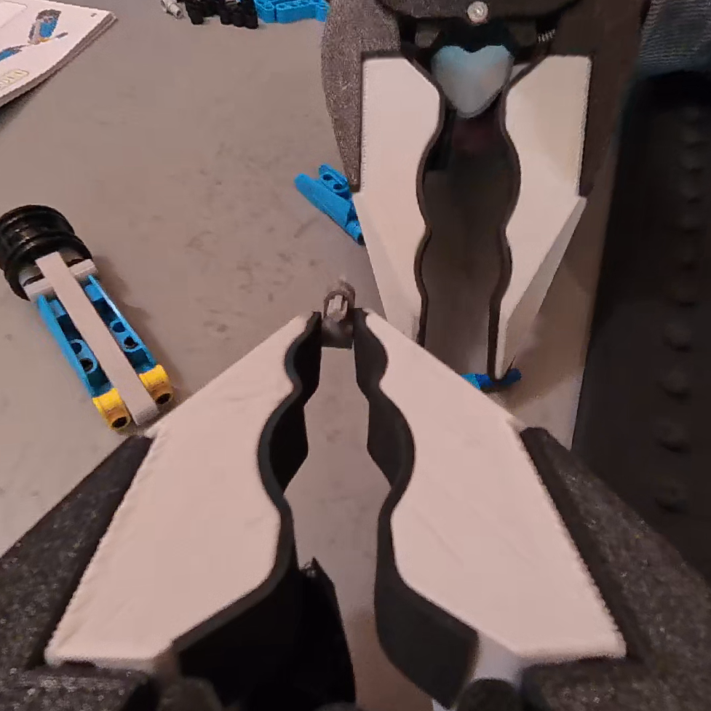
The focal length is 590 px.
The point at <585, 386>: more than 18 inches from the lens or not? No
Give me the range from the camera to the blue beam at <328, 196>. 10.2 inches
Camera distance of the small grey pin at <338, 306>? 5.6 inches
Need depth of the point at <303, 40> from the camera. 14.1 inches
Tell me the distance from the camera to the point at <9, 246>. 8.2 inches
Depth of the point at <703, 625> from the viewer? 2.6 inches
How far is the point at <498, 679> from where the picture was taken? 2.5 inches
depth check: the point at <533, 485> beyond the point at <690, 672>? Yes
